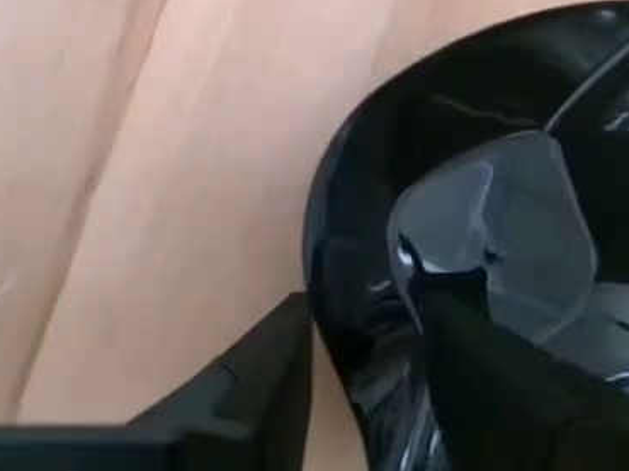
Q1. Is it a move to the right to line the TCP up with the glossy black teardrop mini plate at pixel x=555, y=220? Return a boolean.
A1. True

